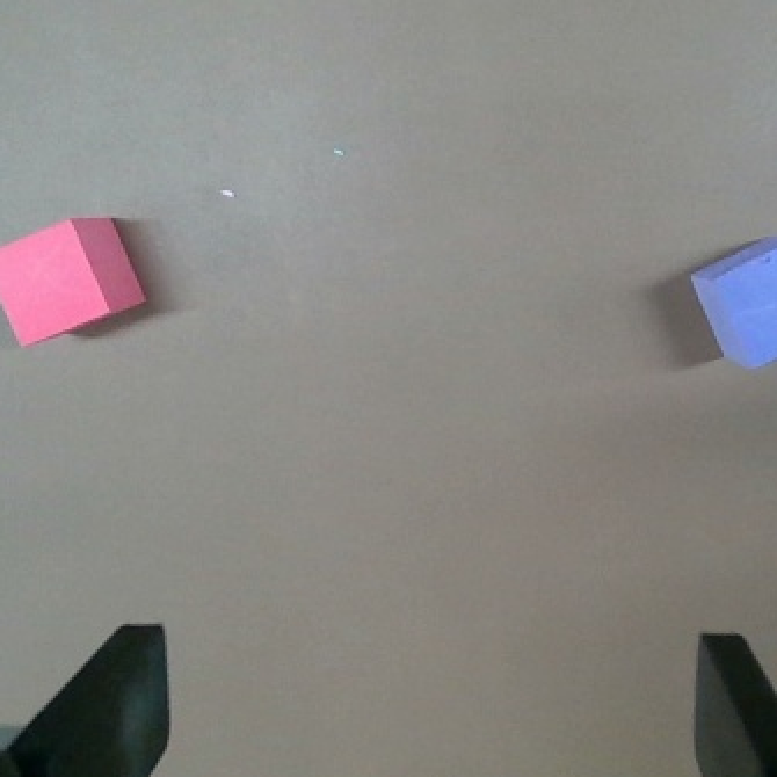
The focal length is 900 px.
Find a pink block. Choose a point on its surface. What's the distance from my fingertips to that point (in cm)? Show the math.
Where the fingertips would meet: pixel (433, 679), depth ≈ 16.4 cm
Pink block: pixel (61, 277), depth ≈ 53.1 cm
Forward = object depth - fingertip depth = 53.1 - 16.4 = 36.7 cm
Right of the fingertips ≈ -24.4 cm
Down from the fingertips ≈ -9.9 cm
Distance = sqrt(forward^2 + right^2 + down^2) = sqrt(36.7^2 + (-24.4)^2 + (-9.9)^2) = 45.2 cm
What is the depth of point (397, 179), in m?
0.583
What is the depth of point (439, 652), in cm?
62.8
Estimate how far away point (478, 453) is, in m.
0.609
